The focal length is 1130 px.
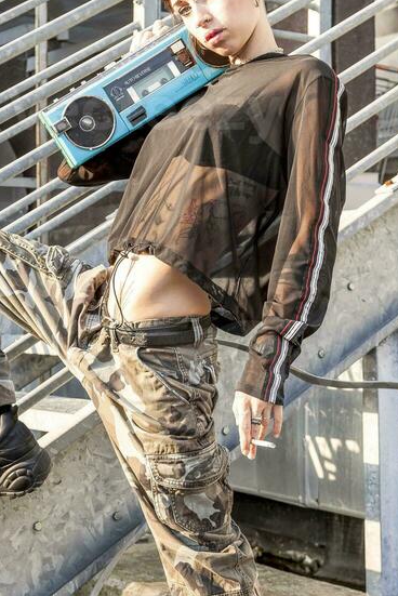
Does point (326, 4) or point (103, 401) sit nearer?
point (103, 401)

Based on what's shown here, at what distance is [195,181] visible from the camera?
2622mm

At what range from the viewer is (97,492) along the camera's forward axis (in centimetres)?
330

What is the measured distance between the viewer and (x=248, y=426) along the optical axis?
2.46m

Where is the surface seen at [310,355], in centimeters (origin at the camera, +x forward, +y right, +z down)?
(374, 37, 19)

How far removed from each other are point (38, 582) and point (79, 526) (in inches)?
8.0

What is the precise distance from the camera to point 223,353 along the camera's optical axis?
357 cm

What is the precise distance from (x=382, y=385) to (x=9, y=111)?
1306mm

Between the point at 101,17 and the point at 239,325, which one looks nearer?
the point at 239,325

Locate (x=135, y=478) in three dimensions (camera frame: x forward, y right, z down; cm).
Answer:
(275, -16, 44)

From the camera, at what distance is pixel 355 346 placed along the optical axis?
3835mm

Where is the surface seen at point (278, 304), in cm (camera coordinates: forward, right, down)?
(247, 17, 1)

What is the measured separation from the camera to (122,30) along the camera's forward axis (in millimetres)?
4042

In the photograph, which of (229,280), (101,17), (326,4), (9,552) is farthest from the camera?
(101,17)

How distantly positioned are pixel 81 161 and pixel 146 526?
1104 millimetres

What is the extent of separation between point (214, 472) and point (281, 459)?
3.03 m

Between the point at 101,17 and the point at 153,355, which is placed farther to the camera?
the point at 101,17

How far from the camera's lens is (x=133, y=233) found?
106 inches

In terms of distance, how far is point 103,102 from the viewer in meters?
2.83

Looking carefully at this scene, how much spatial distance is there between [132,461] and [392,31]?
8.22 m

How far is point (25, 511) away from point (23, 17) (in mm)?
4344

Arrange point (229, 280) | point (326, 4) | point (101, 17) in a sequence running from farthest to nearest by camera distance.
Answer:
point (101, 17) → point (326, 4) → point (229, 280)

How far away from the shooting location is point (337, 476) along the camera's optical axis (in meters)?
5.38
